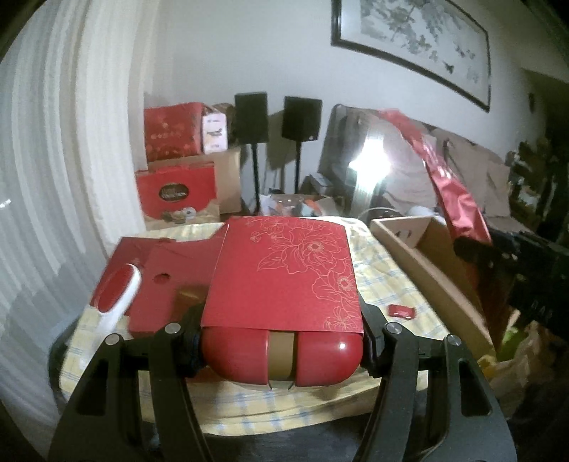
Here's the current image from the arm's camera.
the point at (323, 240) distance to camera - 0.10 m
depth of the point at (262, 128) - 0.85 m
depth reading for the point at (255, 371) - 0.06 m
camera depth of the point at (378, 234) - 0.46 m
camera range to the point at (110, 227) - 0.45 m
camera-to-point at (349, 310) distance - 0.07 m
depth reading for the point at (379, 251) - 0.42 m
